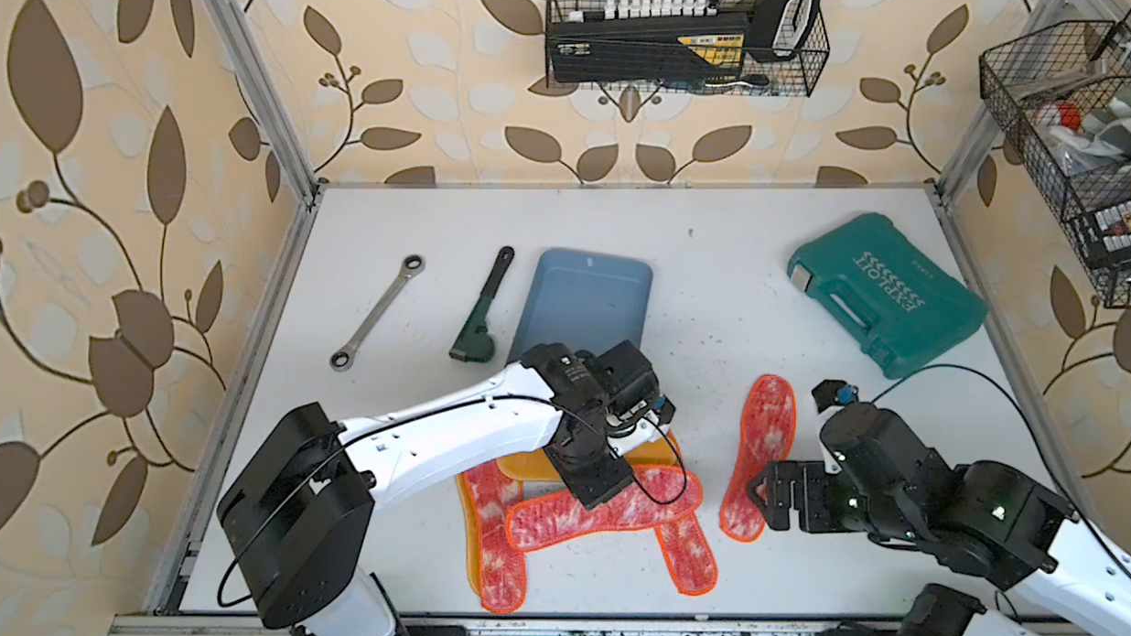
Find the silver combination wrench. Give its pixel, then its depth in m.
(342, 361), 1.002 m
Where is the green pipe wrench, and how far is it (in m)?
(475, 343), 1.011 m
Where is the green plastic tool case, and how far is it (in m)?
(910, 314), 0.999 m
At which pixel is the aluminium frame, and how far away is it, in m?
(294, 170), 1.206 m
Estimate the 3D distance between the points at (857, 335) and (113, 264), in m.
0.99
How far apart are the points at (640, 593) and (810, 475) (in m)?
0.29
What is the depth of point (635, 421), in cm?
68.0
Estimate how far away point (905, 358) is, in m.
0.95
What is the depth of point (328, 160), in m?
1.24
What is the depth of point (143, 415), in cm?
84.1
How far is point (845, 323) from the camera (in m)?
1.02
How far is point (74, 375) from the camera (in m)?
0.72
